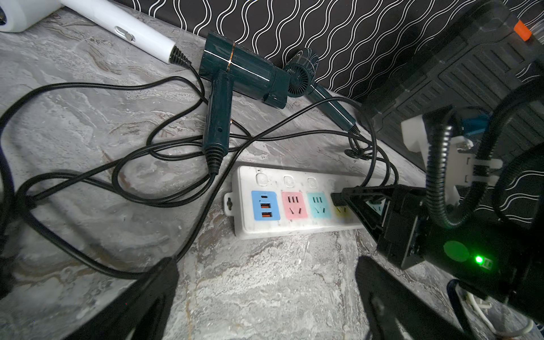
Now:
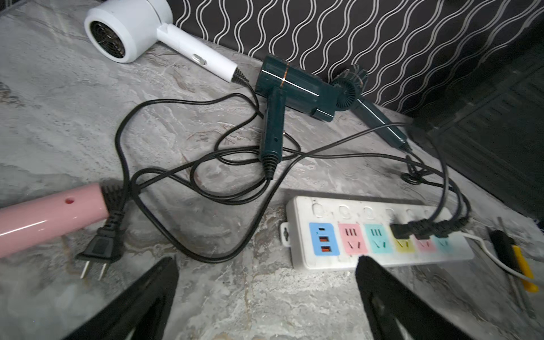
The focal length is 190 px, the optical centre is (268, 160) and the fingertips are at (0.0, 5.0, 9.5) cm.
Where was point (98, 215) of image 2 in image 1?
out of view
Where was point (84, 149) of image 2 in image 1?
out of view
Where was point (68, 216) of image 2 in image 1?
out of view
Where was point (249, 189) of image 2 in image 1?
[191, 187]
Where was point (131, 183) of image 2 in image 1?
[18, 194]
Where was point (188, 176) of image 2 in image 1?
[110, 179]
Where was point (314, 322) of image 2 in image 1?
[264, 317]
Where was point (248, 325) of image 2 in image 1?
[191, 337]
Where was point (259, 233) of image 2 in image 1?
[204, 234]
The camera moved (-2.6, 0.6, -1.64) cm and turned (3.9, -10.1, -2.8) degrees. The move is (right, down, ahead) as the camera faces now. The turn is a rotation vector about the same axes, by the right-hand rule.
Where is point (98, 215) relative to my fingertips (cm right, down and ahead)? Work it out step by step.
Same point in image 1: out of view, so can't triangulate
Estimated depth ≈ 16.4 cm
Right of the camera ≈ -14.6 cm
Down from the camera ≈ 4.5 cm
From the fingertips = (right, down, depth) - fingertips = (-14.6, 4.5, 16.4) - (0.0, 5.0, 9.5) = (-14.6, -0.5, 6.9) cm
Between the fingers? no
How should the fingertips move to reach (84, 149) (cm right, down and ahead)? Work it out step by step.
Same point in image 1: out of view, so can't triangulate
Estimated depth ≈ 20.9 cm
Right of the camera = (x - centre x) · depth / focal length = (84 - 268) · 20.9 / 190 = -20.2 cm
Down from the camera = (y - centre y) · depth / focal length = (149 - 160) · 20.9 / 190 = -1.2 cm
From the fingertips = (right, down, depth) - fingertips = (-20.2, -1.2, 20.9) - (0.0, 5.0, 9.5) = (-20.2, -6.2, 11.4) cm
Between the fingers? no
